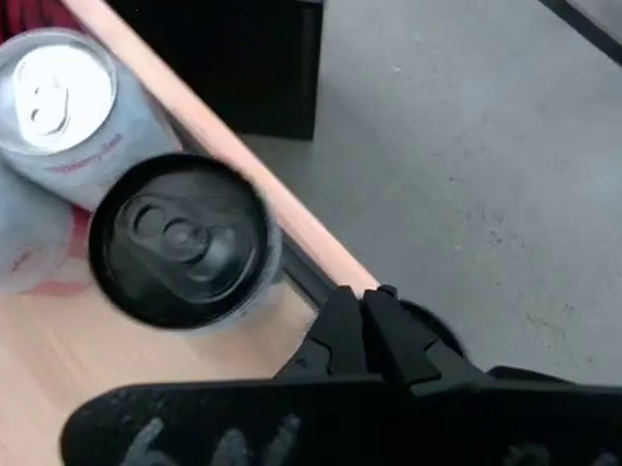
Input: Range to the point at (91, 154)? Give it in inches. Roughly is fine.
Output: It's about 7 inches away.
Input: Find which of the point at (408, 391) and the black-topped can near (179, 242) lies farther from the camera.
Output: The black-topped can near (179, 242) is the more distant one.
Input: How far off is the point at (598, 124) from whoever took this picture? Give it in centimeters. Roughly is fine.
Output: 128 centimeters.
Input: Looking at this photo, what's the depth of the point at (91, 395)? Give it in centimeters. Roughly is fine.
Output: That's 26 centimeters.
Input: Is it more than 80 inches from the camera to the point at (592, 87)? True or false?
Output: False
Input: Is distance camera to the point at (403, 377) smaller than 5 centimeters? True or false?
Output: False
